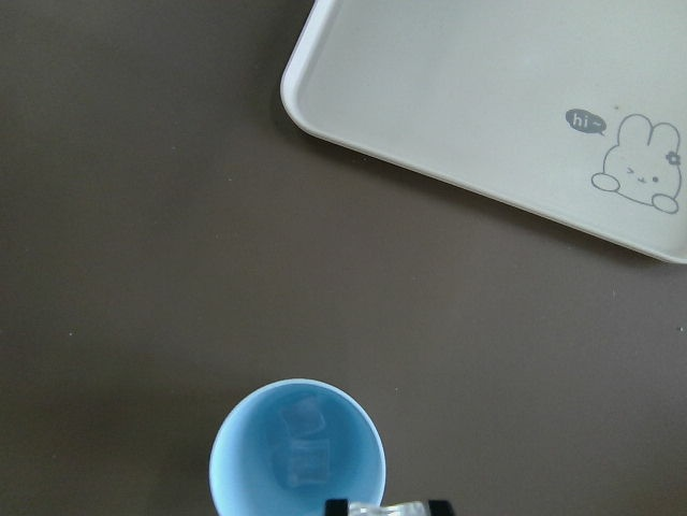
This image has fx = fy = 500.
In the actual world, the point at <236, 420> is how far from the point at <320, 448>? about 7cm
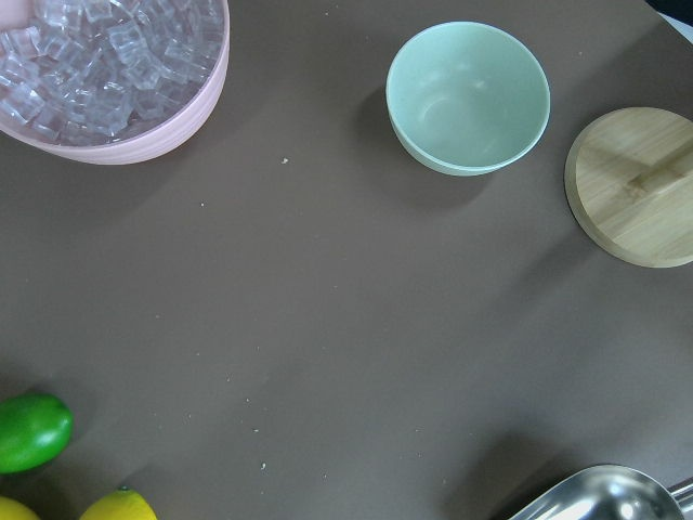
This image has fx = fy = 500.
In the actual world, the point at <279, 228> is how far from the point at <583, 41>? about 35cm
